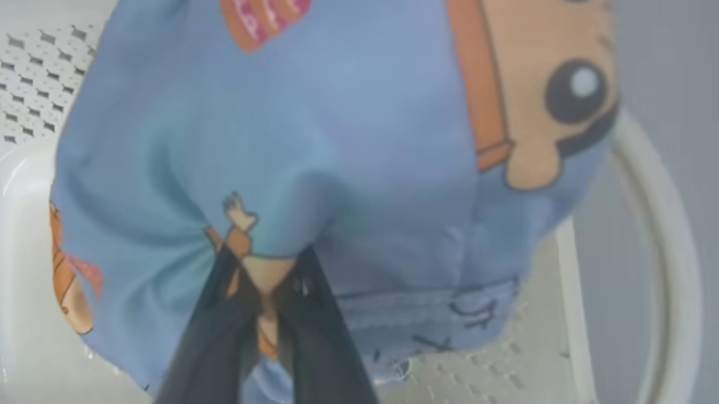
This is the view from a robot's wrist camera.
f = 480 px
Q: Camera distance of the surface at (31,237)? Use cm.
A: 22.4 cm
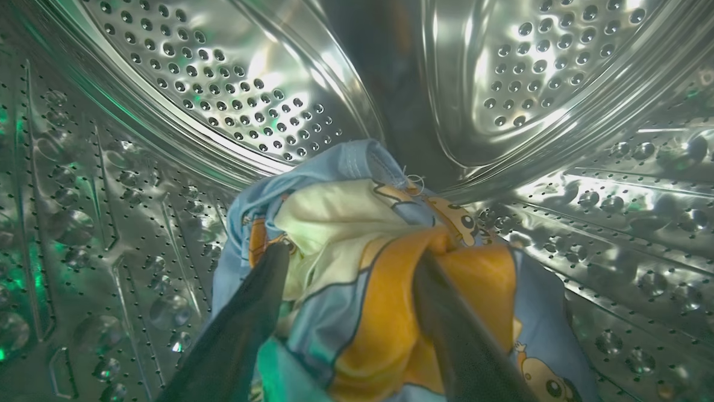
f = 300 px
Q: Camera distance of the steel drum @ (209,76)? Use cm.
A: 26.1 cm
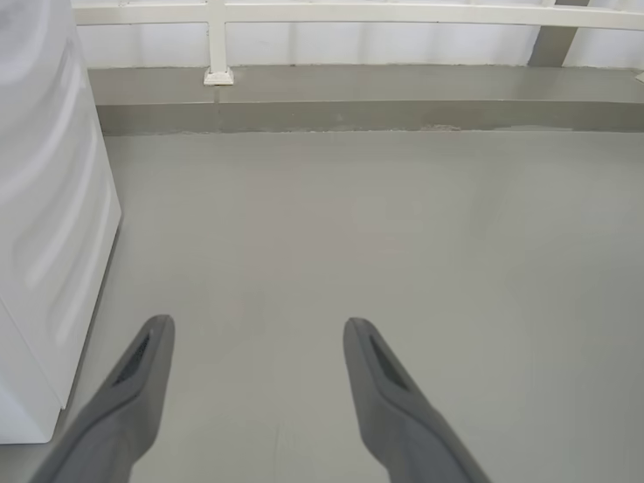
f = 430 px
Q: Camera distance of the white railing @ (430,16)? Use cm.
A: 89.0 cm
